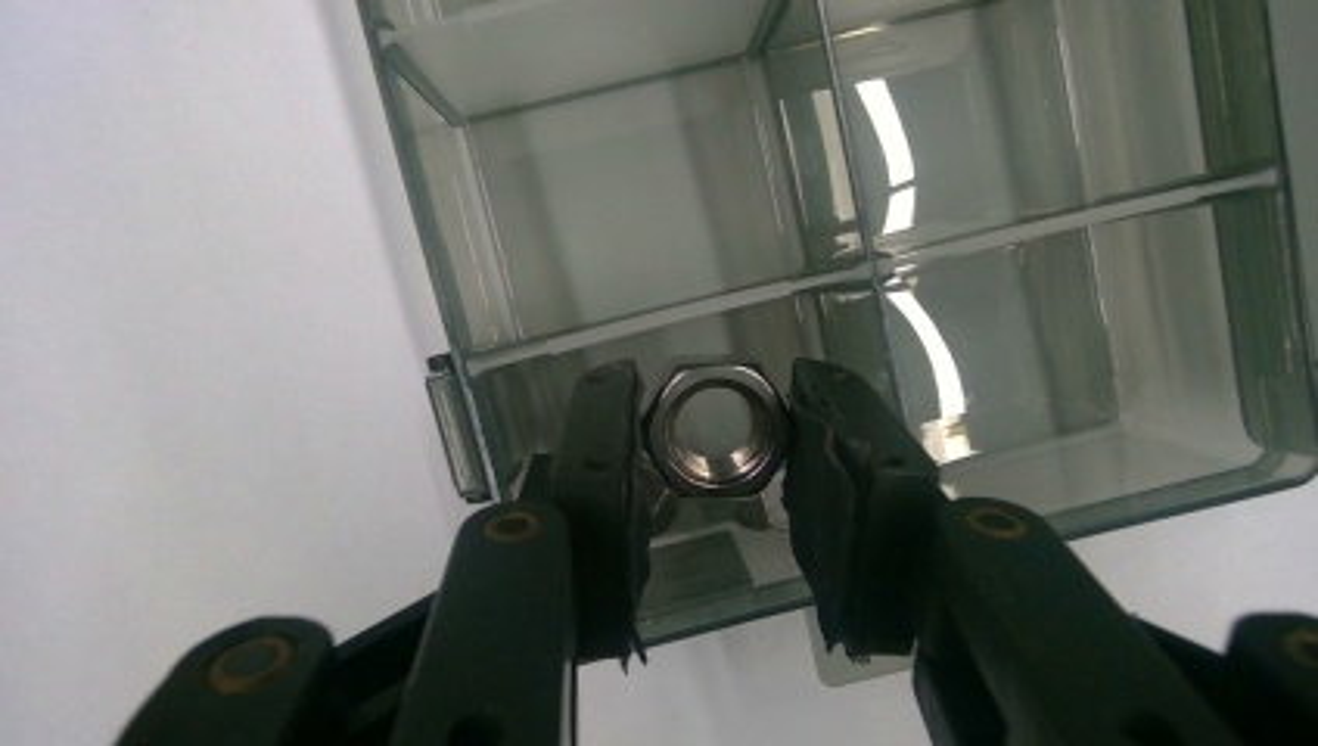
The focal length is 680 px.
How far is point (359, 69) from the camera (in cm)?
13.4
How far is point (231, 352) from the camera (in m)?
0.140
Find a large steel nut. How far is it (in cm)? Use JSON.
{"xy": [710, 470], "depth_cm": 8.6}
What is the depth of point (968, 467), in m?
0.148
